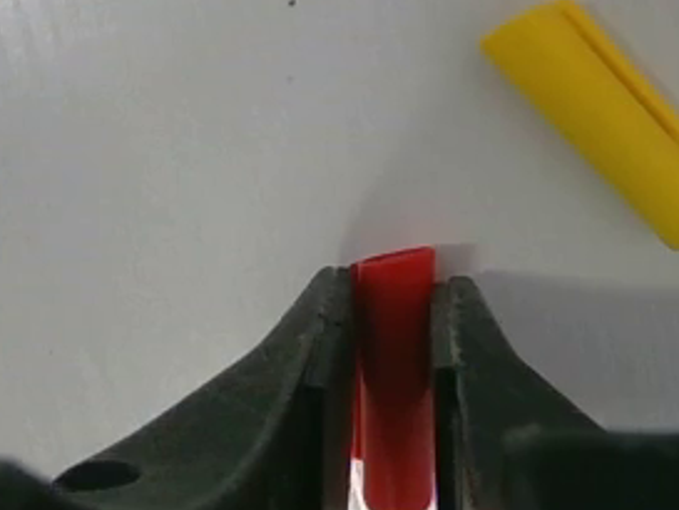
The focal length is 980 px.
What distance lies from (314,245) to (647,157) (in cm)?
5.2

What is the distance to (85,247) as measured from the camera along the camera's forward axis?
16.0cm

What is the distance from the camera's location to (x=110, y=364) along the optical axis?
0.540 ft

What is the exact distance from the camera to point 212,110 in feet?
0.494

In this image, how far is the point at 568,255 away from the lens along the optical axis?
0.478ft

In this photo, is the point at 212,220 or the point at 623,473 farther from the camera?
the point at 212,220

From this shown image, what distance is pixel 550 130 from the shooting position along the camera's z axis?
5.57 inches

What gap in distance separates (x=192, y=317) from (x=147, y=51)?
0.139 feet

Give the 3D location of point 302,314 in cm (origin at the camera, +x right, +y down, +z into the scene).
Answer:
(-0.4, 0.7, 12.5)

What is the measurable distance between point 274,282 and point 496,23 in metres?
0.053

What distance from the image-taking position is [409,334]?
147 mm

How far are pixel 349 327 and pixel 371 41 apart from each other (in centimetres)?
4.4

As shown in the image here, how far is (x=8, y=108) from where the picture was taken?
15.7 centimetres

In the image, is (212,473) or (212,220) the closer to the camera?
(212,473)

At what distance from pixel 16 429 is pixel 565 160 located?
3.97 inches

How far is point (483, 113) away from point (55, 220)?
0.229ft

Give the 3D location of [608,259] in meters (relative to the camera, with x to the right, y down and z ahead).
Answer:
(0.041, 0.001, 0.145)

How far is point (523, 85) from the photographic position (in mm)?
134

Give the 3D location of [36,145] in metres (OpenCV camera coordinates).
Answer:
(-0.047, -0.017, 0.158)

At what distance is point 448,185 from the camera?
147 mm
